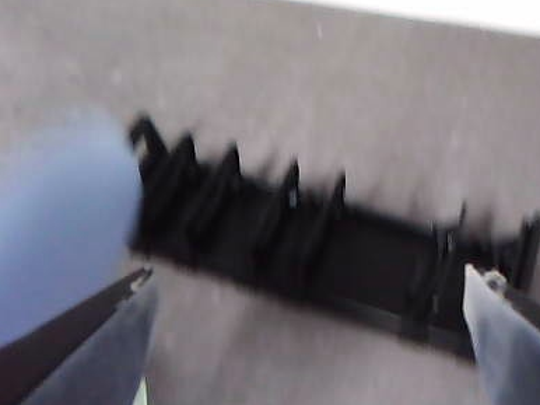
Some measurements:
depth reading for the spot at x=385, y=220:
60.0 cm
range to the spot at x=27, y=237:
35.4 cm
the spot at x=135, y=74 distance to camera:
79.1 cm
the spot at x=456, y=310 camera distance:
54.8 cm
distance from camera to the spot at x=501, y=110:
67.3 cm
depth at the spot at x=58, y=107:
77.7 cm
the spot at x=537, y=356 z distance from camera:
10.1 cm
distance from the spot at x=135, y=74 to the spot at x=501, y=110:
44.1 cm
